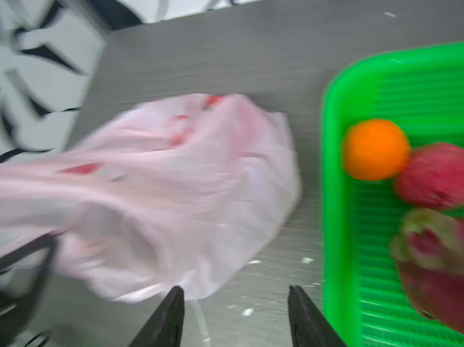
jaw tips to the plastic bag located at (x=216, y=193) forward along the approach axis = 12.8 cm.
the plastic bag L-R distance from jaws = Left: 2.8 cm.
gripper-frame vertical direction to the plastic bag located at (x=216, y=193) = Down.
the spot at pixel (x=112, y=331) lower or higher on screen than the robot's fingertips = Lower.
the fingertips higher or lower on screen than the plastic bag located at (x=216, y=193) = Lower.
